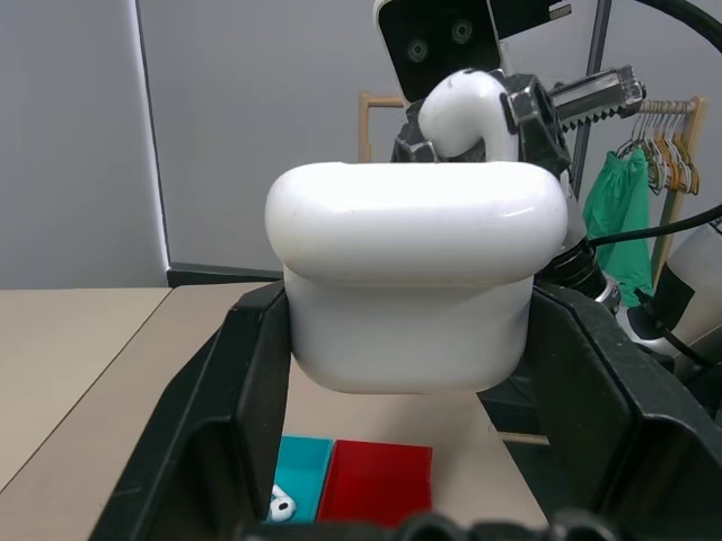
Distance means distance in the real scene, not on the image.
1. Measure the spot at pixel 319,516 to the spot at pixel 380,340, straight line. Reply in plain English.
About 22.5 centimeters apart.
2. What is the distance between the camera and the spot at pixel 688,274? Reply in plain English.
Roughly 29.6 centimeters.
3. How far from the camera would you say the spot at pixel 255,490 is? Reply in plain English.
6.7 centimeters or so.
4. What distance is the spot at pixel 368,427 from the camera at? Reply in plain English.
It's about 36.6 centimeters away.
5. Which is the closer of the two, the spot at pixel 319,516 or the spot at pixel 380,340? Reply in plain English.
Pretty sure it's the spot at pixel 380,340.
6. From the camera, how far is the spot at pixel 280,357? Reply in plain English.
Its depth is about 8.6 centimeters.
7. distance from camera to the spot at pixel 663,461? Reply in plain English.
Somewhere near 6.0 centimeters.
